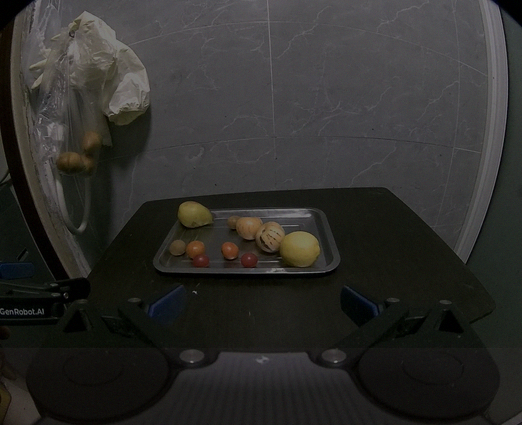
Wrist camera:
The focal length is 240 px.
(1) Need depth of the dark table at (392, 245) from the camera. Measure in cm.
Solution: 39.3 cm, roughly.
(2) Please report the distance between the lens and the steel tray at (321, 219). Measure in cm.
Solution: It's roughly 43.3 cm from the lens.
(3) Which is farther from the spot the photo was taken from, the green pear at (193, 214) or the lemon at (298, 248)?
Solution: Farther: the green pear
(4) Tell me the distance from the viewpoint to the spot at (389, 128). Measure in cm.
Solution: About 55.1 cm from the camera.
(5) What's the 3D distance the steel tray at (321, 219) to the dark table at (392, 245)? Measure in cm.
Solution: Just about 13.6 cm.
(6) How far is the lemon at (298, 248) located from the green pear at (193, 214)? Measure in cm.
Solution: They're about 21.5 cm apart.
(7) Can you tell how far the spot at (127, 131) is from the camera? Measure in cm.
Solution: It's about 51.8 cm away.
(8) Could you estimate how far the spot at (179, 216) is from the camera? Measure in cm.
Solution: I'd say 44.5 cm.
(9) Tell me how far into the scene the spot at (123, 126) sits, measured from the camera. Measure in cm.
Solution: That's 51.0 cm.
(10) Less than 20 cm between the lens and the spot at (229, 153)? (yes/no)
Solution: no
